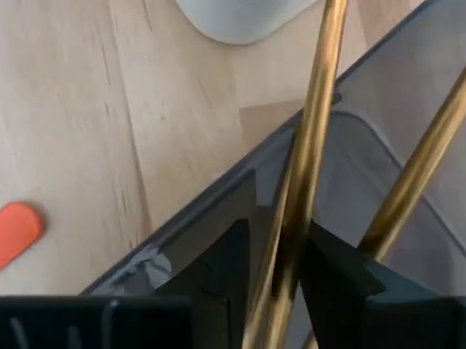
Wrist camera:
The in-plane displacement between the gripper axis and the grey tray located at 433,247 amounts to 3.3 in to the right and 1.3 in down.
The remaining forward travel before the fingers are even with the grey tray located at 433,247 is 1.5 in.
